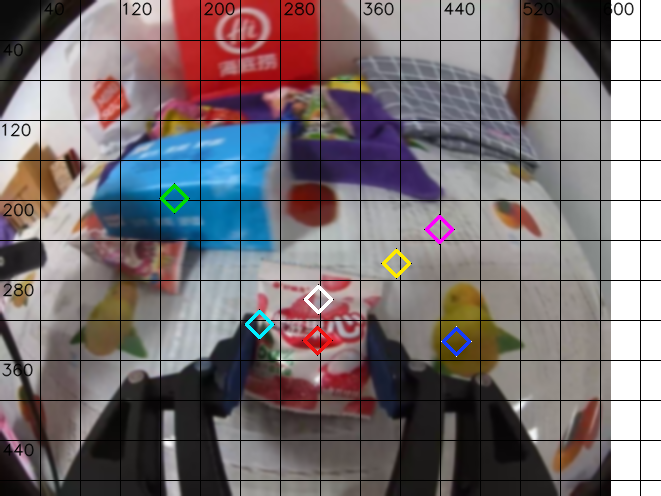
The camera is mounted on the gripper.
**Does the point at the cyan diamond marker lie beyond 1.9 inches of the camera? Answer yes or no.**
yes

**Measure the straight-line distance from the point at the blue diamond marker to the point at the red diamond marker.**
3.3 inches

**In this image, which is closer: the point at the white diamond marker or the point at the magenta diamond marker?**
the point at the white diamond marker

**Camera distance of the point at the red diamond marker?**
3.9 inches

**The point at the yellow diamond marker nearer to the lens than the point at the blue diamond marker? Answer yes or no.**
no

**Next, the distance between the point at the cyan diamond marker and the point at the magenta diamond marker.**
5.9 inches

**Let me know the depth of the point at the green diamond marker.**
4.8 inches

